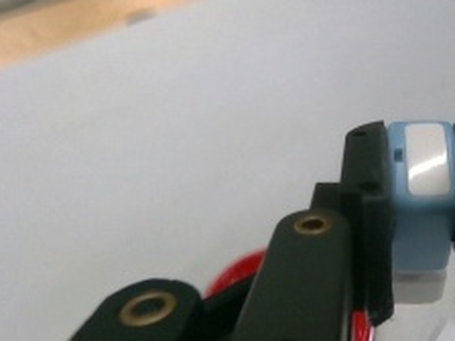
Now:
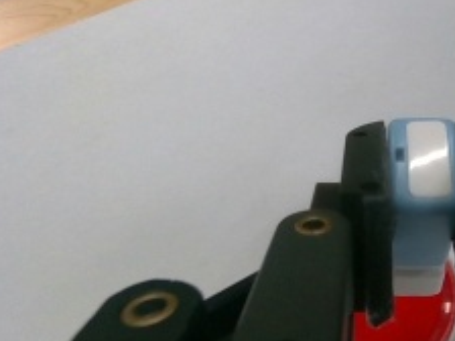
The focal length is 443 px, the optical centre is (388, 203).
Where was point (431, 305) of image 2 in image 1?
hidden
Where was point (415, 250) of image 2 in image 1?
on the gripper
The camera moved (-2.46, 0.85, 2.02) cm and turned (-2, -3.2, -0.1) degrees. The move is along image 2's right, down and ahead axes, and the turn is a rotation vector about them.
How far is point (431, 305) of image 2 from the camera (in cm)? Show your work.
Match in image 1: hidden, so can't triangulate
Depth by eye ≈ 17.8 cm
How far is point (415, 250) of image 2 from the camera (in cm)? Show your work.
Match in image 1: it moves with the camera, so can't triangulate
Depth by eye ≈ 10.2 cm
